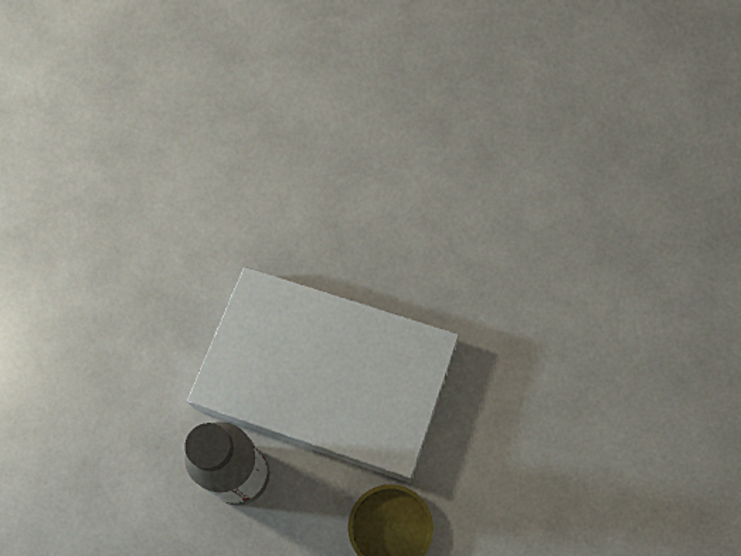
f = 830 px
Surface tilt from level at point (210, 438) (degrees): 0 degrees
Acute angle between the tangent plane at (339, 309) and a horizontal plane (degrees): 0 degrees
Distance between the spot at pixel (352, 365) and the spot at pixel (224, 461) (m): 0.15 m
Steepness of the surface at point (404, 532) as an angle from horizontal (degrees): 0 degrees
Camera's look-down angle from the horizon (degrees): 67 degrees
